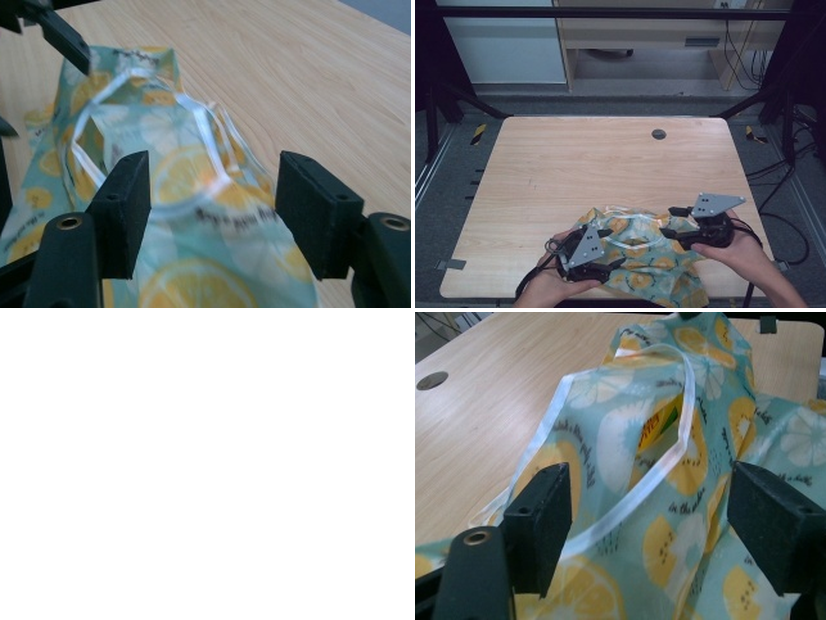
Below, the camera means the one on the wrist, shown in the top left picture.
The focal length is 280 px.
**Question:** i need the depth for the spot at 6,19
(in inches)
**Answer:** Around 7.2 inches

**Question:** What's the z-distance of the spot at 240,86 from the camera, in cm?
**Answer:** Around 36.5 centimetres

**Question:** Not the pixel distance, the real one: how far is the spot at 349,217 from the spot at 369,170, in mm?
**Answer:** Around 253 millimetres

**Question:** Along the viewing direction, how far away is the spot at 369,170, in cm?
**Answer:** Around 28.9 centimetres

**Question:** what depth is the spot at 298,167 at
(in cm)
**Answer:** Around 9.1 centimetres

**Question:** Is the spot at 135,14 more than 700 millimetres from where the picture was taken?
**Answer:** No

